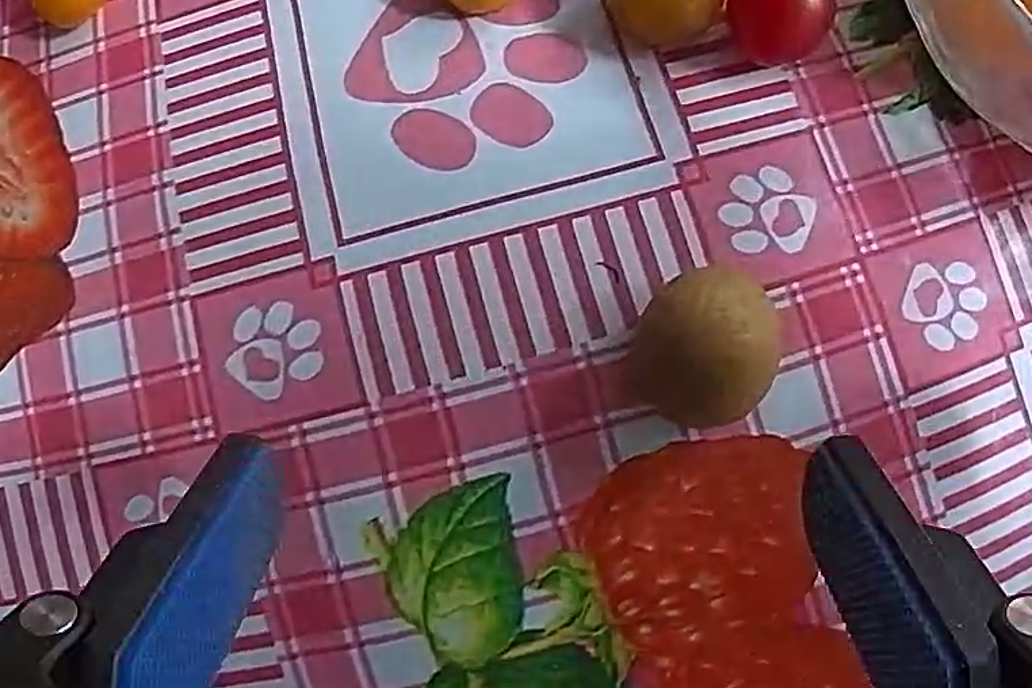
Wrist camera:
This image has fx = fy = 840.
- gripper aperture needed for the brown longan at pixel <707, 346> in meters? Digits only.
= 0.025
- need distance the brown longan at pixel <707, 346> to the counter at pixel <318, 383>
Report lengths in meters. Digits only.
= 0.071
